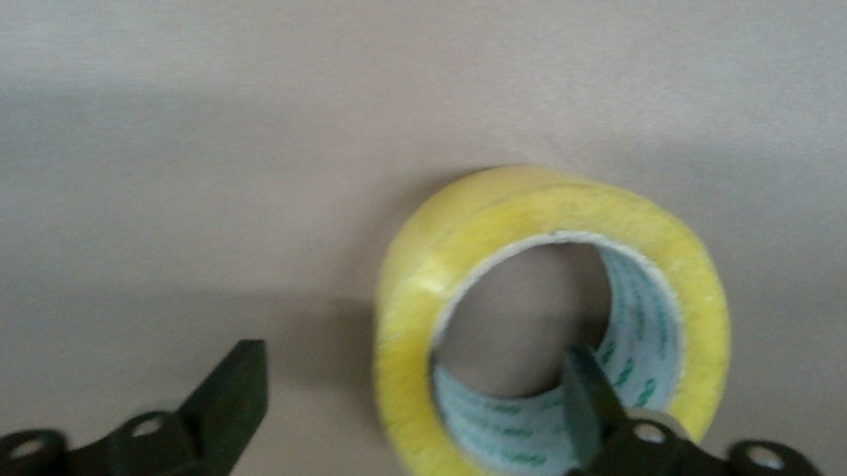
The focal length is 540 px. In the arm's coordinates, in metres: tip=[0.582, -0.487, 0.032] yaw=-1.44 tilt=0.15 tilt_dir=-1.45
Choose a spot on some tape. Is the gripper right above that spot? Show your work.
Tape: at (468, 444)
Going straight down, the gripper lands at: (415, 376)
Error right in the image: about 0.014 m
Error up in the image: about -0.017 m
Image right, in the arm's axes = (cos(yaw), sin(yaw)) = (cos(-1.44), sin(-1.44)) = (0.130, -0.991)
Image up, in the arm's axes = (-sin(yaw), cos(yaw)) = (0.991, 0.130)
Move = error right * image right + error up * image up = 0.014 * (0.130, -0.991) + (-0.017) * (0.991, 0.130) = (-0.015, -0.016) m
Target = tip + move = (0.582, -0.487) + (-0.015, -0.016) = (0.567, -0.503) m
Distance to move = sqrt((-0.015)^2 + (-0.016)^2) = 0.022 m
Lined up (within 0.02 m)? 0.022 >= 0.02, so no
